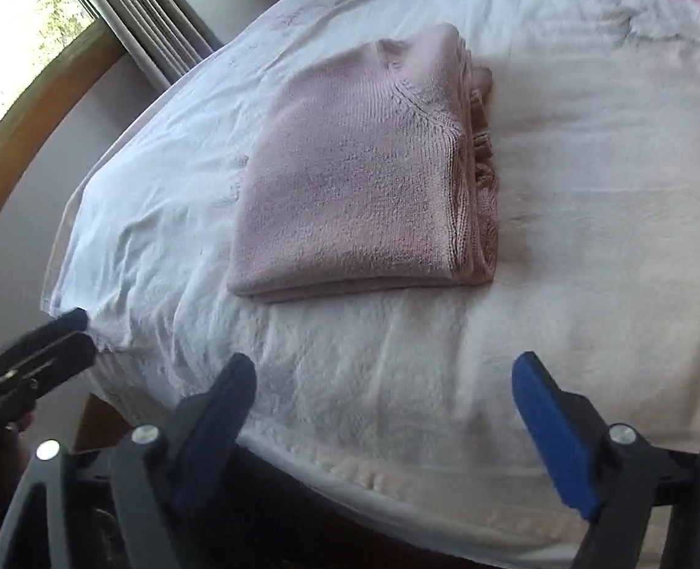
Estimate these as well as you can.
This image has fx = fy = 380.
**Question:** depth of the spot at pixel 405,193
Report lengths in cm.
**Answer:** The spot at pixel 405,193 sits about 23.4 cm away.

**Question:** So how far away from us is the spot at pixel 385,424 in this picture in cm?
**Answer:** Estimated at 23.1 cm.

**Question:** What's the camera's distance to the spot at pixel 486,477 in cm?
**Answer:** Its depth is about 19.4 cm.

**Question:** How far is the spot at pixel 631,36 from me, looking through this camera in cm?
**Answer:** About 24.3 cm from the camera.

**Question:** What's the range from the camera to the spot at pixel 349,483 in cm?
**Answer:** 25.1 cm, roughly.

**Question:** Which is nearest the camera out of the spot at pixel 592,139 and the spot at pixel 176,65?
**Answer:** Should be the spot at pixel 592,139.

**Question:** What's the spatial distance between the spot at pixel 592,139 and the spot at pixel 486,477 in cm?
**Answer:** Somewhere around 24.6 cm.

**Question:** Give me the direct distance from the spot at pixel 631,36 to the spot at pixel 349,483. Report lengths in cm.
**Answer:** Roughly 49.4 cm in a straight line.

